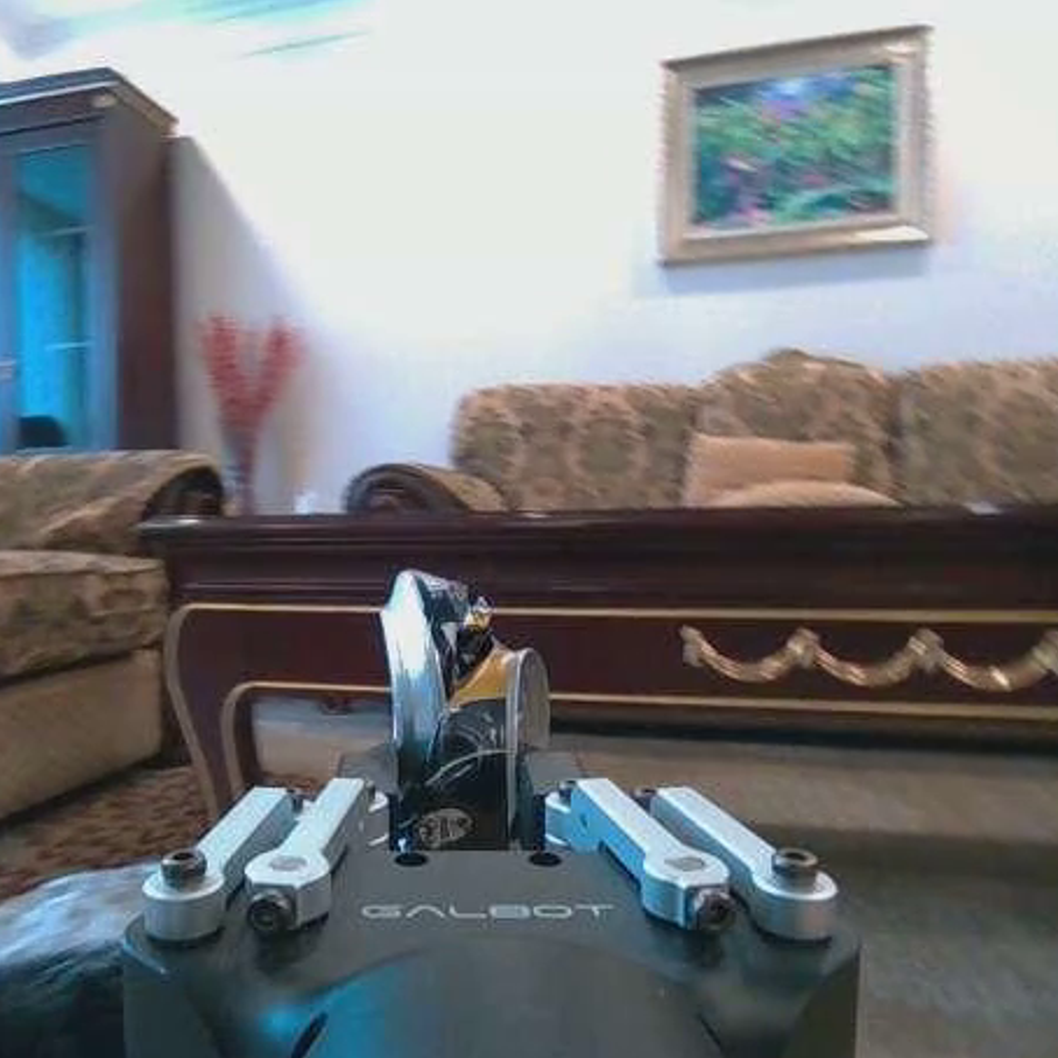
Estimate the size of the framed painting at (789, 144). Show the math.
True size ≈ 77.7 cm
Opposite edges: (663, 155), (928, 134)
Apparent size = √((928 - 663)² + (155 - 134)²) = 266 px
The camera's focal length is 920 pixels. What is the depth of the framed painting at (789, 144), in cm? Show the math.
Depth = focal length · true size / apparent size = 920 · 77.7 / 266 = 268.7 cm
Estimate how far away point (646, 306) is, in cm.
300.0
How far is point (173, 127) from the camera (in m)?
3.465
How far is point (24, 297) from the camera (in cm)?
326.7
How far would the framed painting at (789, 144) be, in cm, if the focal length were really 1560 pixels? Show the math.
Depth = focal length · true size / apparent size = 1560 · 77.7 / 266 = 455.7 cm
